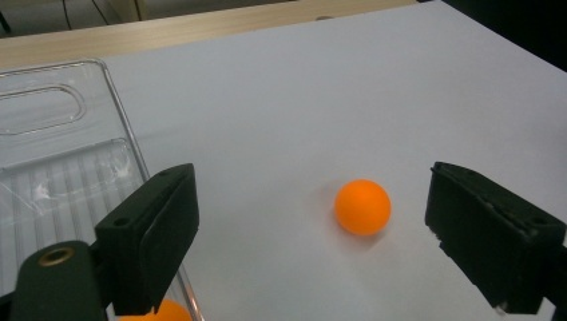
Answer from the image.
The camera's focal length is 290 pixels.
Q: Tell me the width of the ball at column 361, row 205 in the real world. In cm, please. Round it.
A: 4 cm.
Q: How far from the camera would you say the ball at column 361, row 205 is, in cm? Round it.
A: 20 cm.
